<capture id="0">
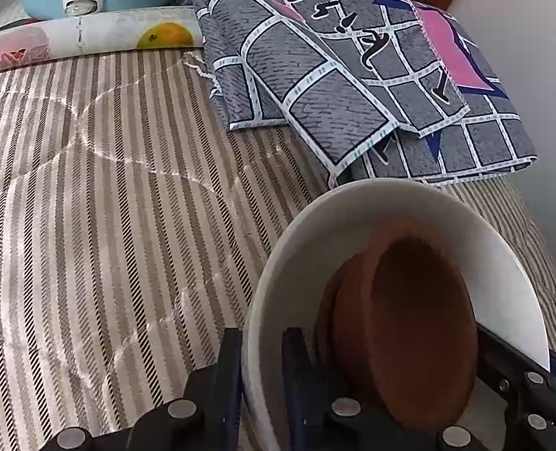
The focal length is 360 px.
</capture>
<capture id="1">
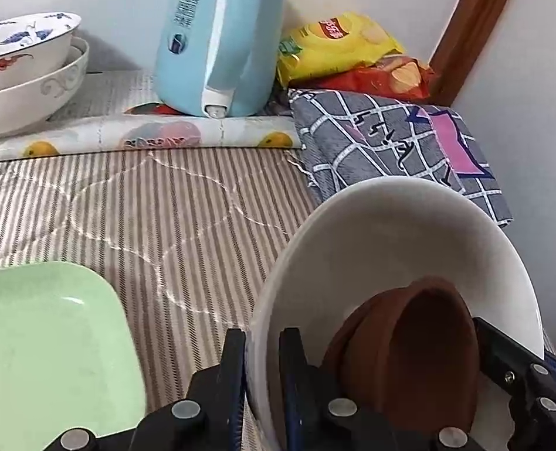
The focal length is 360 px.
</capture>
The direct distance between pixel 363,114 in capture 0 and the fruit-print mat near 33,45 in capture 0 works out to 21.3 centimeters.
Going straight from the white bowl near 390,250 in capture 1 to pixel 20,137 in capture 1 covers 35.0 centimeters.
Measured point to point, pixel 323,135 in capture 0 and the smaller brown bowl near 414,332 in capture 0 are 9.4 centimeters apart.
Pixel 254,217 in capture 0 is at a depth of 17.9 centimeters.
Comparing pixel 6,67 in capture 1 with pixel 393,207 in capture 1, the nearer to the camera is pixel 393,207 in capture 1.
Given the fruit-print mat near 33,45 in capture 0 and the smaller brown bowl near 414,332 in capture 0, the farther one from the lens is the fruit-print mat.
